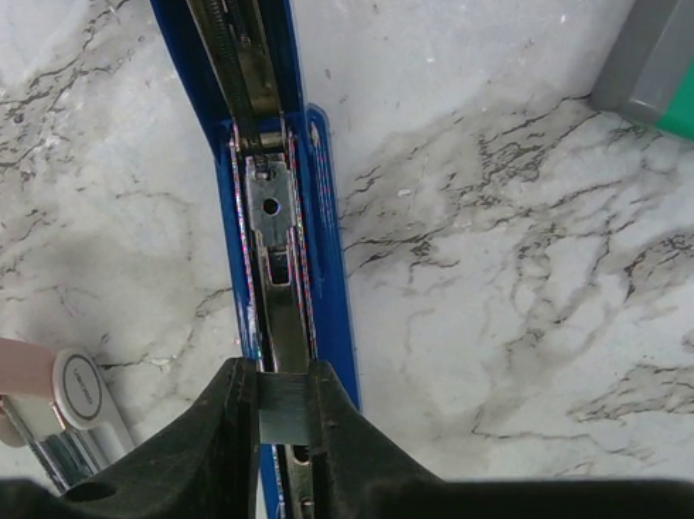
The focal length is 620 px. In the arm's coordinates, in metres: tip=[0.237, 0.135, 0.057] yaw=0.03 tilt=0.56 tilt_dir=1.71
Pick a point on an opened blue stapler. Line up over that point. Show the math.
Opened blue stapler: pixel (326, 208)
Where the gripper would land: (283, 373)
Gap right in the picture: about 0.009 m
Gap up in the picture: about 0.036 m
Picture right, in the arm's axes = (cos(yaw), sin(yaw)) = (cos(0.03), sin(0.03)) = (1.000, 0.030)
Picture up, in the arm's axes = (-sin(yaw), cos(yaw)) = (-0.030, 1.000)
Move = gap right * picture right + gap up * picture up = 0.009 * (1.000, 0.030) + 0.036 * (-0.030, 1.000) = (0.008, 0.036) m
Target = tip + move = (0.237, 0.135) + (0.008, 0.036) = (0.245, 0.171) m
Distance to move = sqrt(0.008^2 + 0.036^2) = 0.037 m
Lined up to begin with (within 0.02 m)? 0.037 >= 0.02, so no
